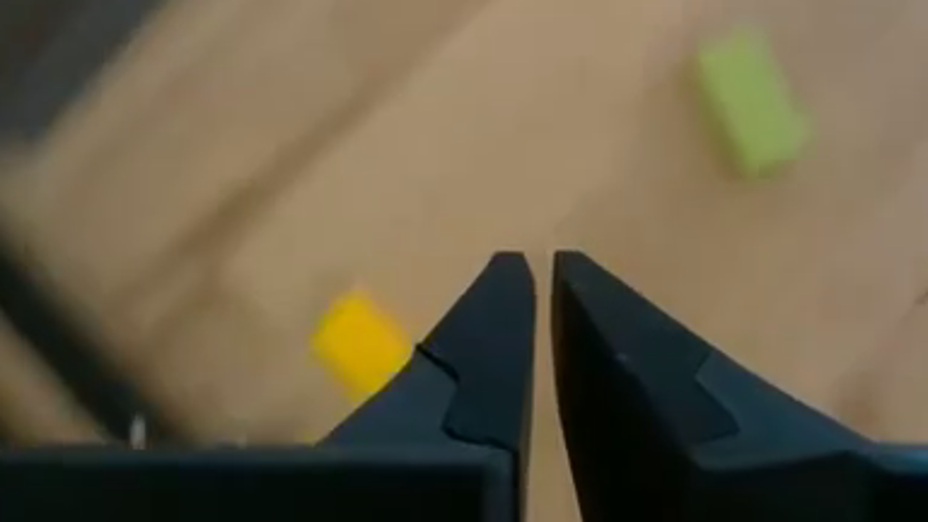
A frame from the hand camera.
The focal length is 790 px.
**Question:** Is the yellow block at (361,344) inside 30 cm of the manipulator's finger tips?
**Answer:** Yep

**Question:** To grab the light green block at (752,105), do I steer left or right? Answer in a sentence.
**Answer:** I'd say right.

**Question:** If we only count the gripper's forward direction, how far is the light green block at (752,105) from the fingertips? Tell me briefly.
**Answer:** Roughly 24.5 cm ahead of the tips.

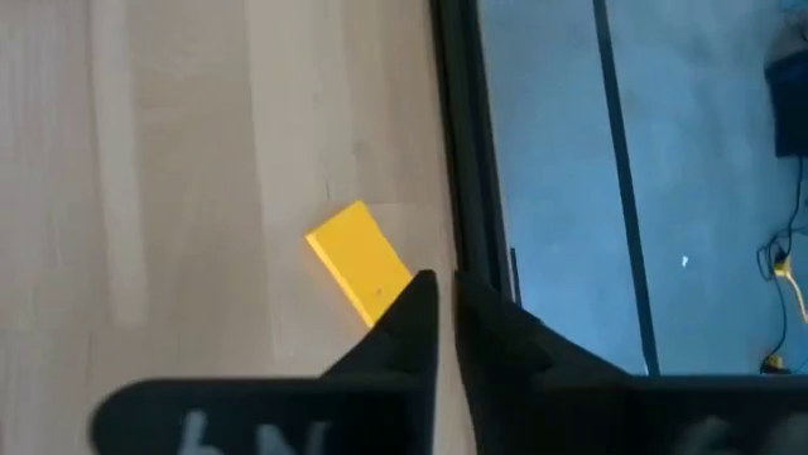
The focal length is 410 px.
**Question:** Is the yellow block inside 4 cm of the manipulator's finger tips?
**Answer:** Nope

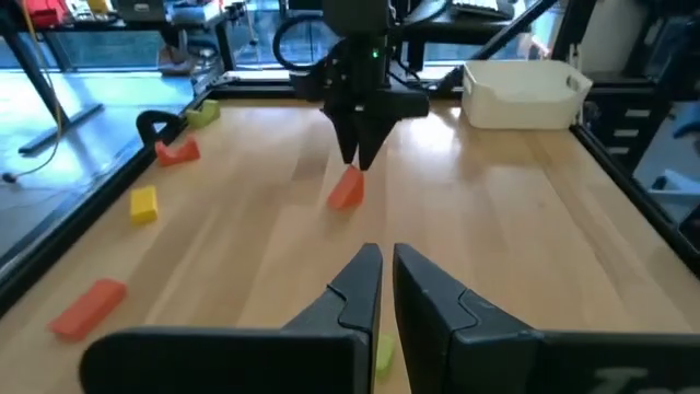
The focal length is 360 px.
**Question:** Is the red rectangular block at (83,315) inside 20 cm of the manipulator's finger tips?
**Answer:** Nope

